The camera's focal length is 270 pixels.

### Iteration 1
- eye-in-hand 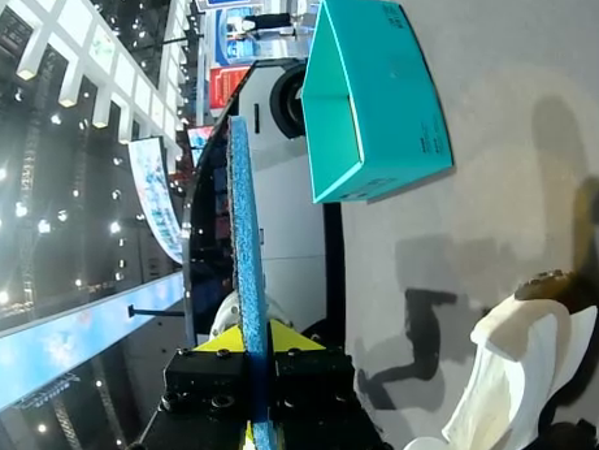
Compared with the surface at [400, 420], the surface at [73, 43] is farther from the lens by 3.23 m.

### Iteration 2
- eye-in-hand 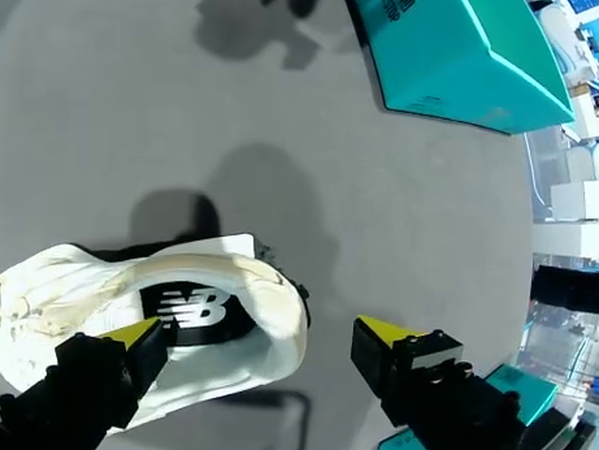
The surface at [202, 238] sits 0.21 m from the camera.
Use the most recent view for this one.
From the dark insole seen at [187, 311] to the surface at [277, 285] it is 0.07 m.
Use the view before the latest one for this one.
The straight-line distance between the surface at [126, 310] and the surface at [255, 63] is 6.56 m.
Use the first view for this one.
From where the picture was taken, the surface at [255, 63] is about 2.70 m away.
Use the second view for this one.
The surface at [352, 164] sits 0.25 m from the camera.
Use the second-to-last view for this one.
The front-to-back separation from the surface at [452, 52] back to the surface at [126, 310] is 5.65 m.
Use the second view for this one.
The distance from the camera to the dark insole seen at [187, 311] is 0.16 m.
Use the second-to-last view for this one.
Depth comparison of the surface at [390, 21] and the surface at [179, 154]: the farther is the surface at [179, 154].
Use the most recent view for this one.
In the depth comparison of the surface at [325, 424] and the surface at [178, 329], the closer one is the surface at [178, 329].
